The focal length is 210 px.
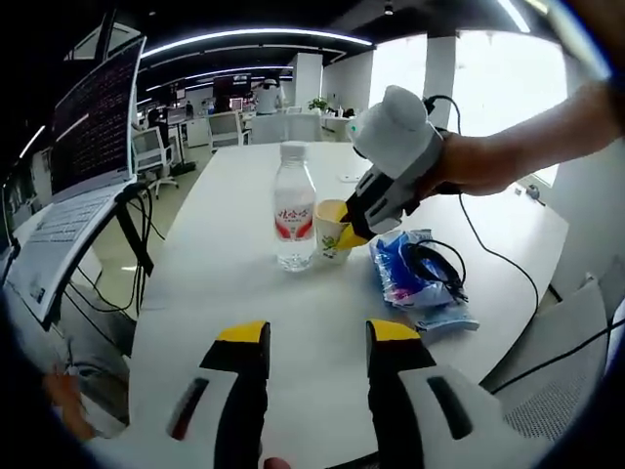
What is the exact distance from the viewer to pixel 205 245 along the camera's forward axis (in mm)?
325

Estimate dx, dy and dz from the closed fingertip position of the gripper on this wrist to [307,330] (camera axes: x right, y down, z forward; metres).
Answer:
(-0.011, 0.062, 0.094)

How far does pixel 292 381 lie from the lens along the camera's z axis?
0.17m

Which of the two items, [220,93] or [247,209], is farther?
[220,93]

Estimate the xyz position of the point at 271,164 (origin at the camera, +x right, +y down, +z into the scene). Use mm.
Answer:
(-169, -246, 704)

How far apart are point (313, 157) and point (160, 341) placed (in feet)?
2.57

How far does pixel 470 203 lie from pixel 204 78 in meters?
6.87

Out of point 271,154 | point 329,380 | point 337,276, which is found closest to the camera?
point 329,380

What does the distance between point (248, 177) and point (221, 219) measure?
243 millimetres

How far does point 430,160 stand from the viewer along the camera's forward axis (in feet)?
0.52

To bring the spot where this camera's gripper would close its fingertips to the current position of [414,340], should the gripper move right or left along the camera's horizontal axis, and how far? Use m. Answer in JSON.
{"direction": "right", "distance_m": 0.042}

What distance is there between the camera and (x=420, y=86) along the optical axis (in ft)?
8.29

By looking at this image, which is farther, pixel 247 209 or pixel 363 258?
pixel 247 209

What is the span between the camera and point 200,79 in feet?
13.31

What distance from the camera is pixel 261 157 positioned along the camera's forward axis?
0.78 meters

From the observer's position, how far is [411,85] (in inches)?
105.89

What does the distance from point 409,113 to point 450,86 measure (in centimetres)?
324.9

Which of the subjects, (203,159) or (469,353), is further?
(203,159)

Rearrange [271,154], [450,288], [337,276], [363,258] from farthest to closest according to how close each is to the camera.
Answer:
[271,154]
[363,258]
[337,276]
[450,288]

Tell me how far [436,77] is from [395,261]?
11.285 feet

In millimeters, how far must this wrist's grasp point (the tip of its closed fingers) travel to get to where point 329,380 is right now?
110

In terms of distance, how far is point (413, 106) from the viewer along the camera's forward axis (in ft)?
0.42

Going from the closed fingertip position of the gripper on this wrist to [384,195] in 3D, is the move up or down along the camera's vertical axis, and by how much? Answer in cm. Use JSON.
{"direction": "up", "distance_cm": 8.9}

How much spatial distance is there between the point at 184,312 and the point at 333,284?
21.1cm

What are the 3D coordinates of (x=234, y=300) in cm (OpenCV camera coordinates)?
(-10.9, 8.8, 24.3)

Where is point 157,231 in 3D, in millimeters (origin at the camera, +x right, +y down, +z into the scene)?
(-1562, -17, 1552)

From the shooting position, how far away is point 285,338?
0.682 feet
